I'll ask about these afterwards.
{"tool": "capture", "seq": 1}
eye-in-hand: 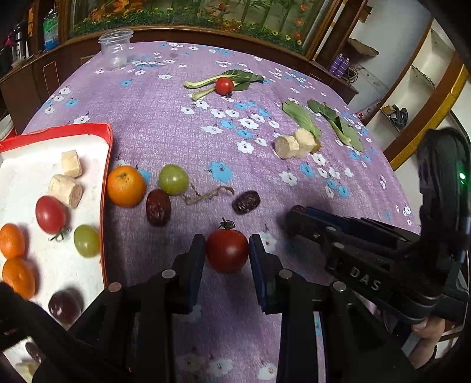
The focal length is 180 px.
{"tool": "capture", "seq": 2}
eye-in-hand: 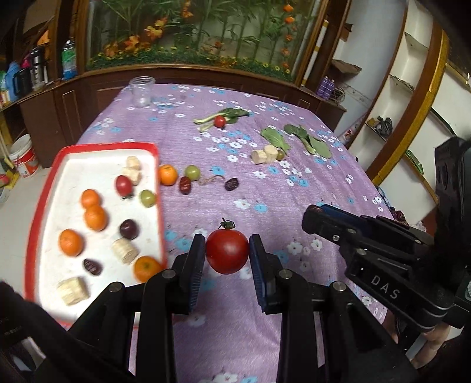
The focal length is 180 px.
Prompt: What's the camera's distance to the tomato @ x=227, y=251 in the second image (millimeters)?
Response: approx. 114 mm

